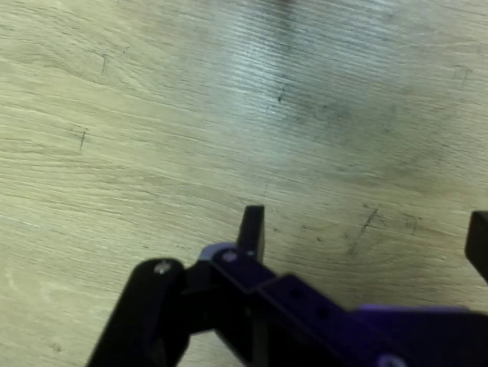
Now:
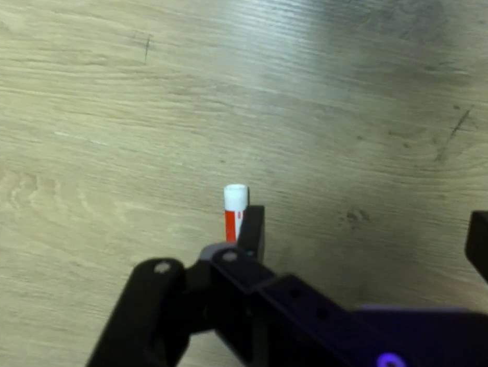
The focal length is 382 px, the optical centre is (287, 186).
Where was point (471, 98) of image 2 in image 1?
[379, 197]
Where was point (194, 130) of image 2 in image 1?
[120, 216]
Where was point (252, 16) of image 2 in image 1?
[179, 117]
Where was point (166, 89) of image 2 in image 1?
[97, 177]
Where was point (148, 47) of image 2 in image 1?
[83, 139]
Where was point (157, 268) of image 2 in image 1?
on the gripper
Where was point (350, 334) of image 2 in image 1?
on the gripper
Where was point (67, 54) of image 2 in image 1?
[9, 143]
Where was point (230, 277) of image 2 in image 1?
on the gripper
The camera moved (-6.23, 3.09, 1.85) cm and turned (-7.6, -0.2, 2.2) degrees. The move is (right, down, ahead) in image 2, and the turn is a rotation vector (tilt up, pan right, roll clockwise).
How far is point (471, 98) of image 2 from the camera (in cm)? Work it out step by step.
Match in image 1: (379, 197)
Lens distortion: small
Corrected for the turn = (379, 197) rotated by (7.6, 0.2, -2.2) degrees = (380, 143)
Disparity in x = 380 - 471 = -91 px
Pixels from centre = 380 - 287 = 93 px
Depth = (focal length * move right - pixels from centre * move ahead) / disparity = (382 * (-6.23) - 93 * 1.85) / (-91) = (-2379.86 - 172.05) / (-91) = -2551.91 / (-91) = 28.0 cm
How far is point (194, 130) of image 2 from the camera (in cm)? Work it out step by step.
Match in image 1: (120, 216)
Lens distortion: small
Corrected for the turn = (120, 216) rotated by (7.6, 0.2, -2.2) degrees = (122, 172)
Disparity in x = 122 - 194 = -72 px
Pixels from centre = 122 - 287 = -165 px
Depth = (focal length * move right - pixels from centre * move ahead) / disparity = (382 * (-6.23) - (-165) * 1.85) / (-72) = (-2379.86 - (-305.25)) / (-72) = -2074.61 / (-72) = 28.8 cm
